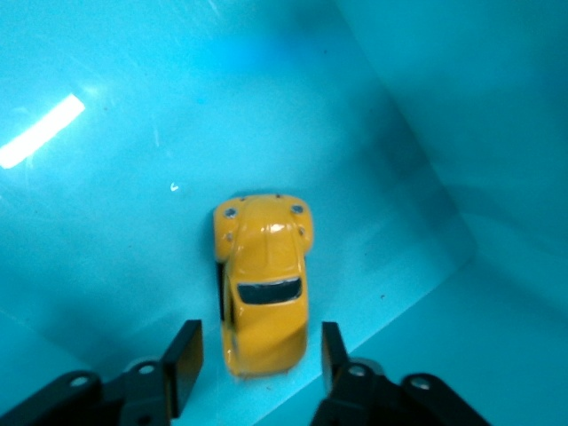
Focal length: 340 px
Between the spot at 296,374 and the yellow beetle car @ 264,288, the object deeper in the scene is the spot at 296,374.
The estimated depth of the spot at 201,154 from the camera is 0.167 m.
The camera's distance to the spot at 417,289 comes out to 0.220 m.
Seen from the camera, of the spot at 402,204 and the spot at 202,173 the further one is the spot at 402,204.
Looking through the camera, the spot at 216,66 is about 0.156 m away.
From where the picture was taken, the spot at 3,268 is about 0.166 m away.
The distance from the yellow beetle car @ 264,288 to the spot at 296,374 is 0.102 m.
